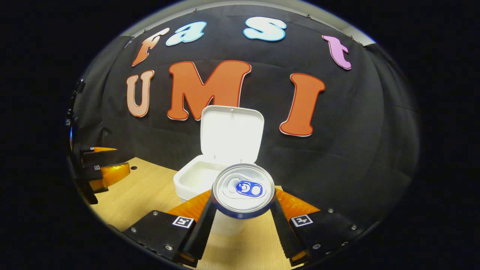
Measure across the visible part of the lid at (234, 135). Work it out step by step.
Physical span ~ 18.8 cm
Edge pixels: (200, 132), (261, 139)
Span in the image = sqrt((261 - 200)**2 + (139 - 132)**2) = 61 px
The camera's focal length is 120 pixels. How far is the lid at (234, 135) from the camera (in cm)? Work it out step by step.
Distance = focal length * physical span / span in the image = 120 * 18.8 / 61 = 37.0 cm
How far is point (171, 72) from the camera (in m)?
0.378
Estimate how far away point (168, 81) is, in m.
0.402
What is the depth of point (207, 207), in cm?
9.5
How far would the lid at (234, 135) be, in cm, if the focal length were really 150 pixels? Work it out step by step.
Distance = focal length * physical span / span in the image = 150 * 18.8 / 61 = 46.2 cm
